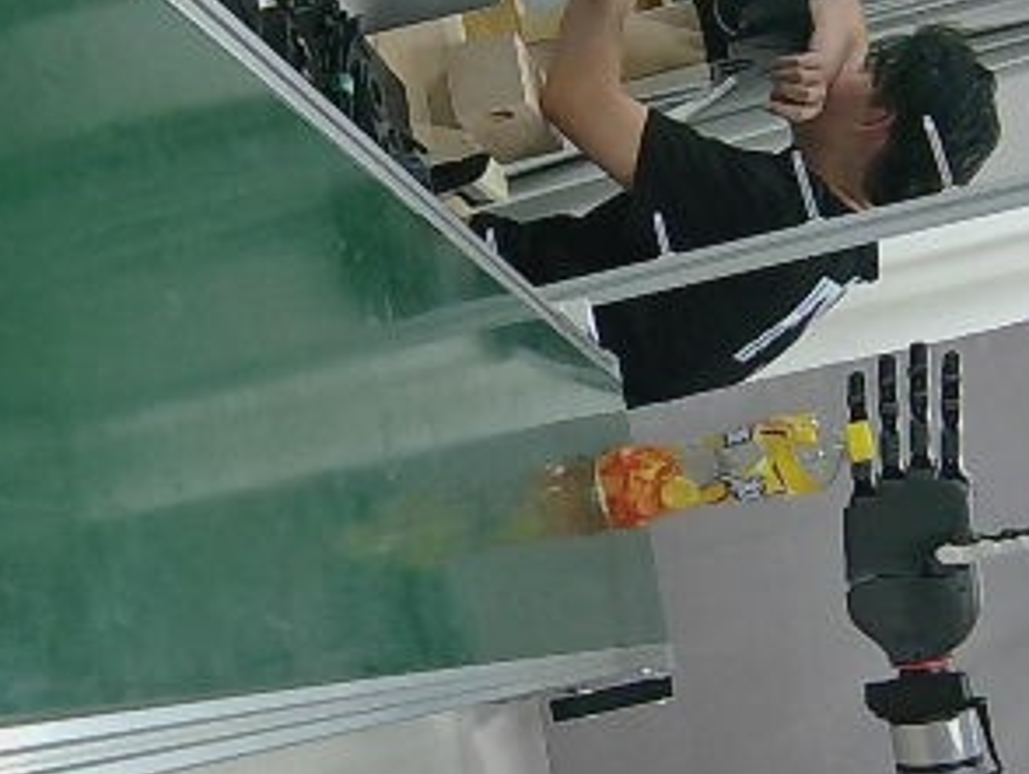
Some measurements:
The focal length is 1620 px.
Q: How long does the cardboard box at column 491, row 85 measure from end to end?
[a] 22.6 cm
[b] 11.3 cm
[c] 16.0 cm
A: c
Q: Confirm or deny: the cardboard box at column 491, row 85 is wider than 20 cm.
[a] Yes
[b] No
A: b
